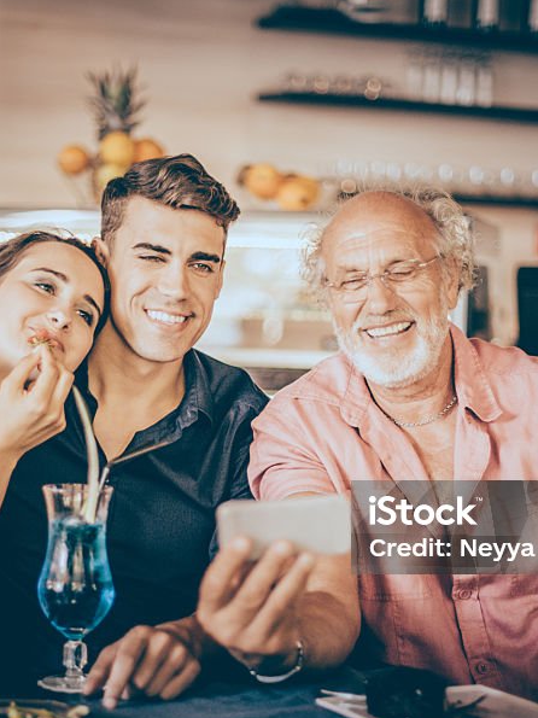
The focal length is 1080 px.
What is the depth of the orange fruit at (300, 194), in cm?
352.3
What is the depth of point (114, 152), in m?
3.20
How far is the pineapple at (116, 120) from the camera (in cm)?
337.7
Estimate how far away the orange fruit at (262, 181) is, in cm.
359.2
